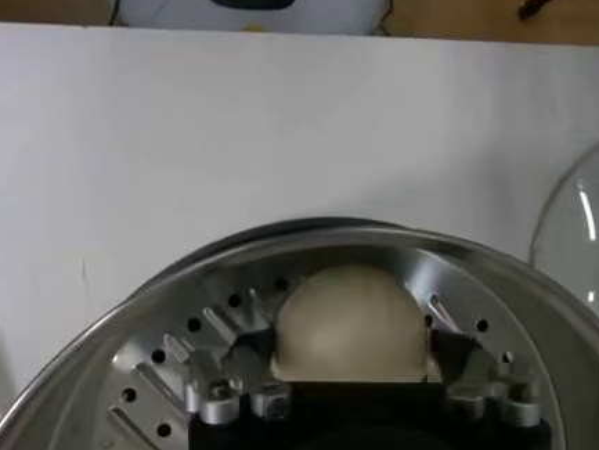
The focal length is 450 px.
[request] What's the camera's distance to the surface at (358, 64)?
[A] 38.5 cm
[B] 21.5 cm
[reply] A
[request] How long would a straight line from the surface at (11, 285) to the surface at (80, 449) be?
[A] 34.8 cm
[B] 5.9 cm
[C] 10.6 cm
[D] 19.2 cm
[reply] D
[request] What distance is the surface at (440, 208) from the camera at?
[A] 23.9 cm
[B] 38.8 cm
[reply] B
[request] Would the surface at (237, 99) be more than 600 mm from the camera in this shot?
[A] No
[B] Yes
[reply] A
